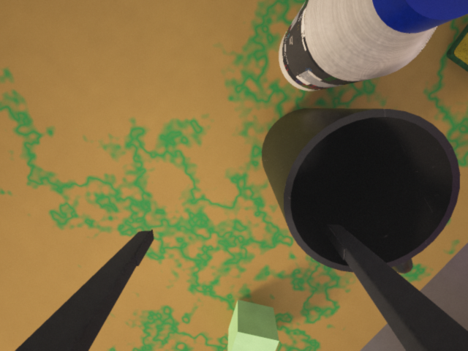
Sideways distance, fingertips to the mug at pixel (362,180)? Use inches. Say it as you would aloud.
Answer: Right by three inches
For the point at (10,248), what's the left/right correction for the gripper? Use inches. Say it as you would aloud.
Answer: Left by eight inches
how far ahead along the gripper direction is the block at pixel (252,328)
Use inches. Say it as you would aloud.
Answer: Two inches
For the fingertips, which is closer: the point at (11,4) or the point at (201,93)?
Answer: The point at (201,93)
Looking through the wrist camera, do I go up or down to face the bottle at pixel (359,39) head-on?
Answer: Up
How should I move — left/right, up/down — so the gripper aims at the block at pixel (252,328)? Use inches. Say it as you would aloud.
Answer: Right by one inch, then down by five inches
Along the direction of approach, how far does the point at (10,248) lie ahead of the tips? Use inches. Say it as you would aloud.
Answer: Three inches
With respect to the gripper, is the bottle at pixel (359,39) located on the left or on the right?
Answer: Right
